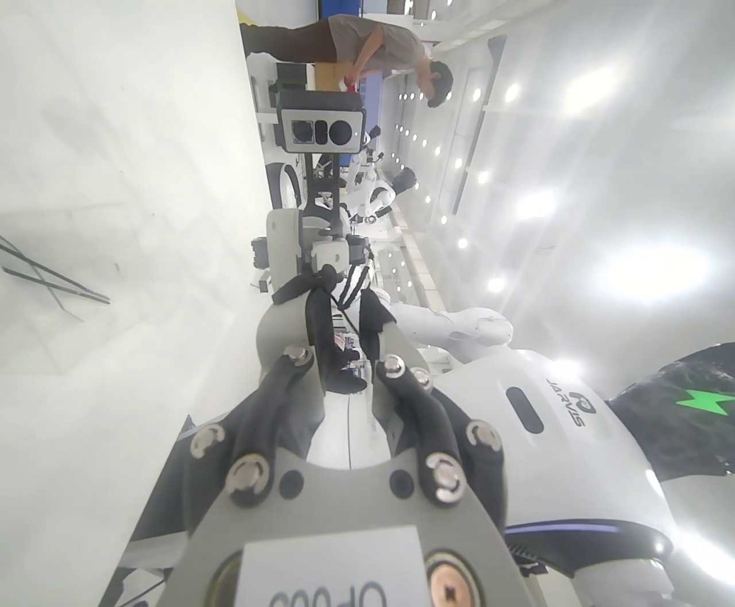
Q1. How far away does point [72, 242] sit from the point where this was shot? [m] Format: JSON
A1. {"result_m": 0.200}

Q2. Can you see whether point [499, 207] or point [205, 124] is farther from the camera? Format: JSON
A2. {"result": "point [499, 207]"}

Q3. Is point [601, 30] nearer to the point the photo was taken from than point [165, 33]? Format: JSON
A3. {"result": false}

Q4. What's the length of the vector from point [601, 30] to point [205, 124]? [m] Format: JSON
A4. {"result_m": 5.702}

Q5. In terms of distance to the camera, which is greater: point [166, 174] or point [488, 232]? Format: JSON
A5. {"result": "point [488, 232]"}

